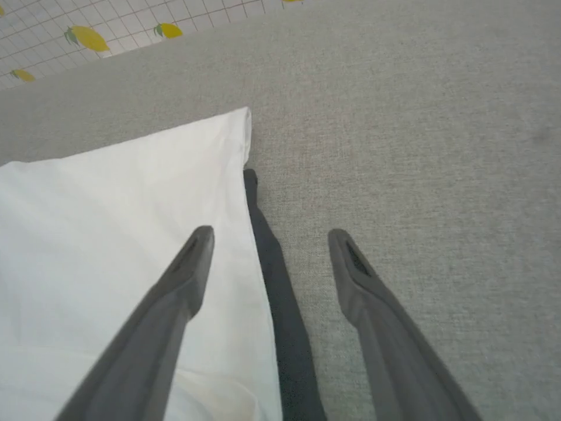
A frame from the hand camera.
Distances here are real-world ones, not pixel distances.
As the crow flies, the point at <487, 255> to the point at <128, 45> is 948 millimeters.
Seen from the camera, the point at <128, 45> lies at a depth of 765 millimeters.
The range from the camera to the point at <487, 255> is 139 millimeters.
